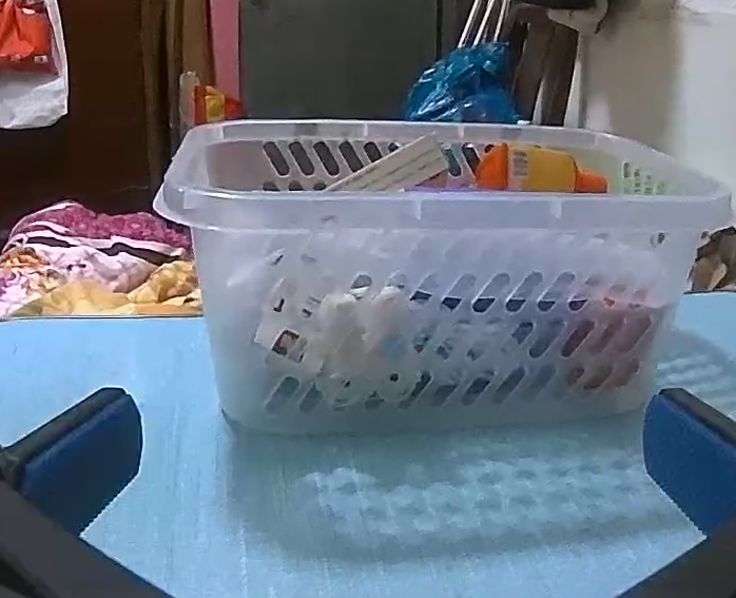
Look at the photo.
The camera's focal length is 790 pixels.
The distance between the lens and the spot at (78, 89) is 234 cm.
The distance between the lens and the spot at (554, 579) is 30 cm.
The distance between the lens and the spot at (134, 49) is 234 cm.
The distance between the lens and the spot at (666, 1) is 137 cm.
The distance between the lens and the spot at (90, 117) is 238 cm.
